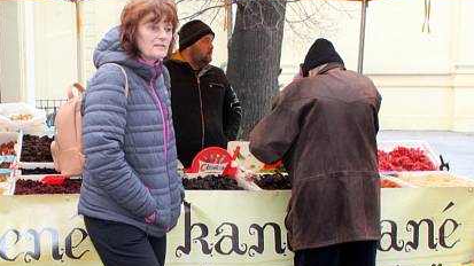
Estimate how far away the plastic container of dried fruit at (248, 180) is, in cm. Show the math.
Opposite edges: (236, 170), (261, 190)
Real size ≈ 18.2 cm
Apparent size = √((261 − 236)² + (190 − 170)²) = 32 px
Focal length ≈ 840 px
Depth = focal length × real size ÷ apparent size = 840 × 18.2 ÷ 32 = 477.8 cm
